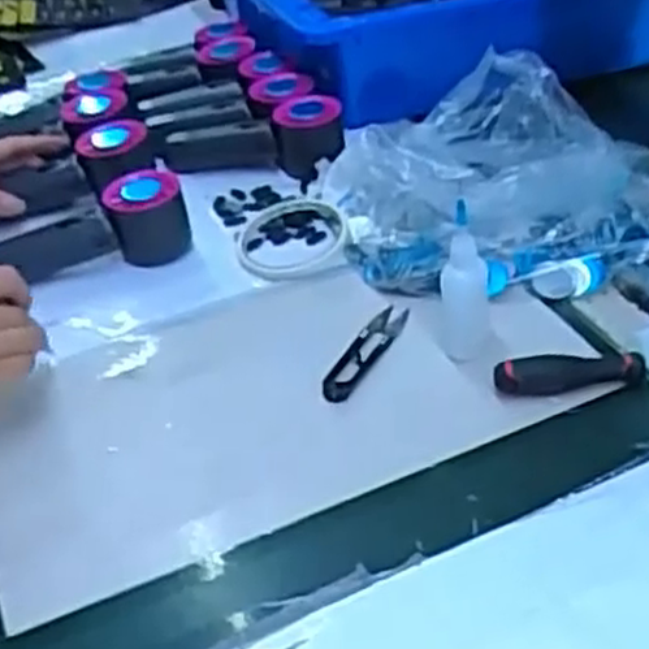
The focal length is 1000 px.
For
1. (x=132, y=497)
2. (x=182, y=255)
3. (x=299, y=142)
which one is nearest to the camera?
(x=132, y=497)

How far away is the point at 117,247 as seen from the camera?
766 millimetres

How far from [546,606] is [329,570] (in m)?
0.110

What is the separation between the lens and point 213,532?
0.544 m

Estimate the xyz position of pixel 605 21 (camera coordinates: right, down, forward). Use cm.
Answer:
(28.3, -30.6, 99.6)

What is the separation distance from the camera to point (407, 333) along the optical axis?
67.4cm

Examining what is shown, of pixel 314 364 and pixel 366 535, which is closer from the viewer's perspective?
pixel 366 535

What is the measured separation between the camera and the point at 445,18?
917 millimetres

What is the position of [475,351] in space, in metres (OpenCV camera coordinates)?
(0.099, 0.018, 0.651)

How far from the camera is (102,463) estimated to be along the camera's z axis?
0.602 meters

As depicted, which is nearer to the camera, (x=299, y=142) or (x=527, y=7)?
(x=299, y=142)

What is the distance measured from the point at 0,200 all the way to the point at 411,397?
1.327 ft

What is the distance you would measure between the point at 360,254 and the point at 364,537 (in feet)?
0.876

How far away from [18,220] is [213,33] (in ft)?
1.026

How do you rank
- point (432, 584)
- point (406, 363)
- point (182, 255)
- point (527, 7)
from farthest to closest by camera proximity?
1. point (527, 7)
2. point (182, 255)
3. point (406, 363)
4. point (432, 584)

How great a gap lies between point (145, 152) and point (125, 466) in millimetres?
372

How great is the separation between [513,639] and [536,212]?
360 mm

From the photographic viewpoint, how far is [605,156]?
0.758 meters

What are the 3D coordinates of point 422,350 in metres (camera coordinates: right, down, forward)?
(0.064, 0.017, 0.660)

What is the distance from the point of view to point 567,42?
3.284 ft

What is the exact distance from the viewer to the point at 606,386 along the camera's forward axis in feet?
1.989

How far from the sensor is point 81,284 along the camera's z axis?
0.770m

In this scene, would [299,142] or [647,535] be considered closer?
[647,535]
